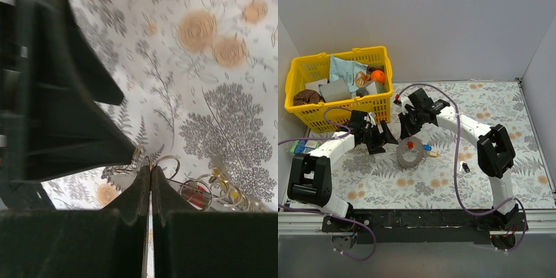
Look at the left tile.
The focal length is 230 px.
- how far away is the yellow key at (218, 174) from the camera in this shot
[cm] Round it.
- 24 cm
- Need depth of the red key at (197, 196) from the camera. [cm] Round it.
- 25 cm
- How far away from the viewer does the surface at (20, 99) sit (cm)? Round it.
- 10 cm
